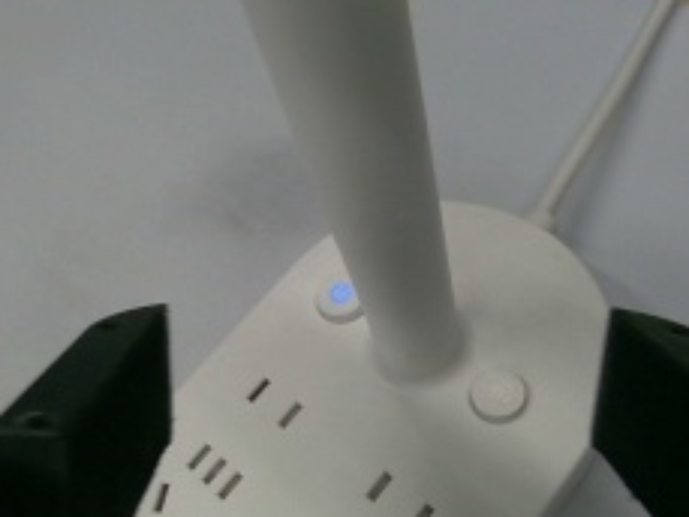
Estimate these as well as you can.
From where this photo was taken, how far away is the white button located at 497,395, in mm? 163 mm.
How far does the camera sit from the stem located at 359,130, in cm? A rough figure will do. 10 cm.
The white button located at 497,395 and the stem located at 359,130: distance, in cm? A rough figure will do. 9 cm.
